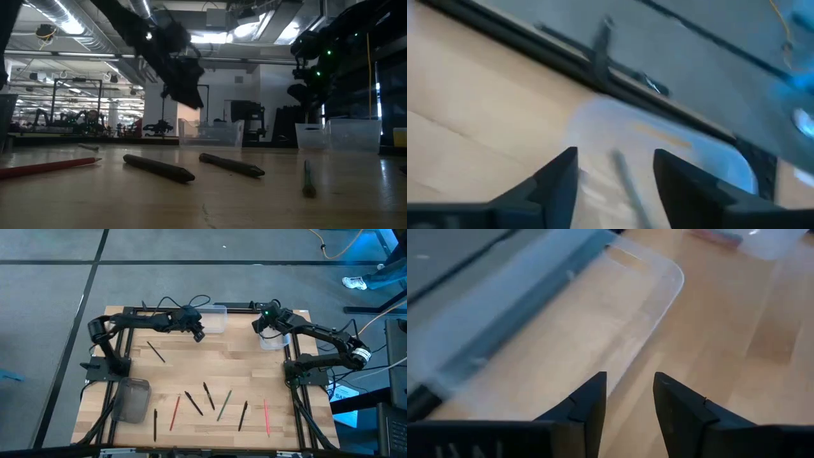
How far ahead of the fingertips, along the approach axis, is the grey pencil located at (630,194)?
9.2 centimetres

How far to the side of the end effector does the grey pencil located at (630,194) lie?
Right: 2.9 centimetres

